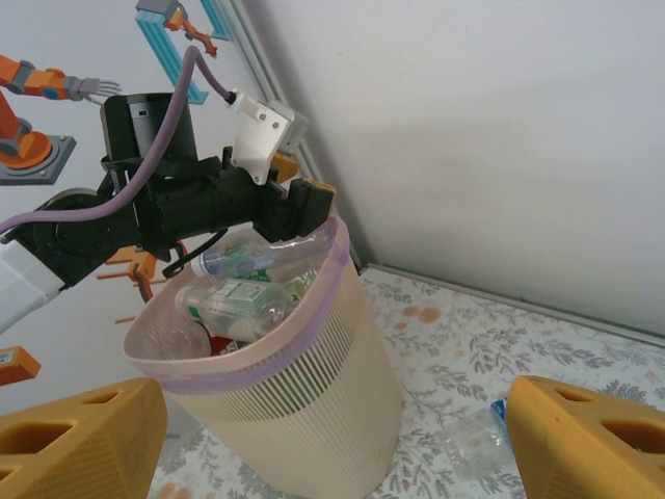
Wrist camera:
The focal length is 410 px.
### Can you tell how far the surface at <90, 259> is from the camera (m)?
Roughly 0.32 metres from the viewpoint.

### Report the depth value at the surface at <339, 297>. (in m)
Somewhere near 0.43 metres.

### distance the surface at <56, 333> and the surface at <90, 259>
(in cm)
Roughly 43 centimetres.

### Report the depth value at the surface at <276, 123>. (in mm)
381 millimetres or so.

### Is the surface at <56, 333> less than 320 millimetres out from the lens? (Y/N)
N

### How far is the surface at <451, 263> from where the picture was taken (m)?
Approximately 0.80 metres.

